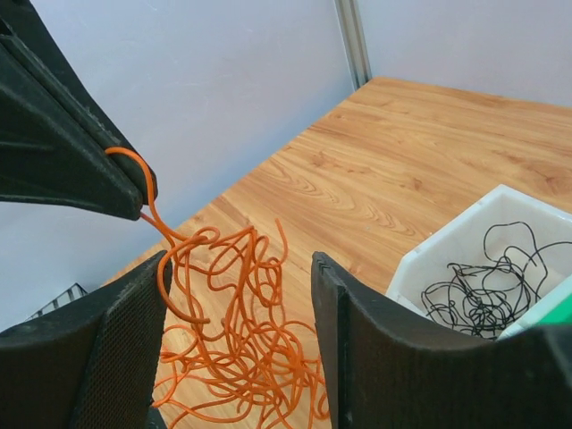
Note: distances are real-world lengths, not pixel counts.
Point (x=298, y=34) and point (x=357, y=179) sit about 32.3 cm from each other.
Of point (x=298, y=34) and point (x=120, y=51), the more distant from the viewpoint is point (x=298, y=34).
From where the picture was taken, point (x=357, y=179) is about 63.0 cm away.
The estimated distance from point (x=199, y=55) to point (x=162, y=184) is 23.4 cm.
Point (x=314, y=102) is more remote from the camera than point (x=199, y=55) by 18.7 cm.
